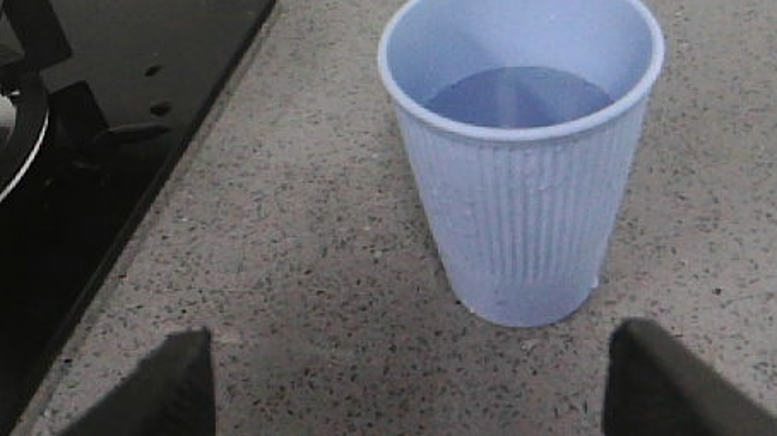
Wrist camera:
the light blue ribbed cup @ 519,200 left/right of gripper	right
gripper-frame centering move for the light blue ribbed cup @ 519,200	right 3.0 centimeters; down 2.3 centimeters
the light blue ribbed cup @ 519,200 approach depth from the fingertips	11.7 centimeters
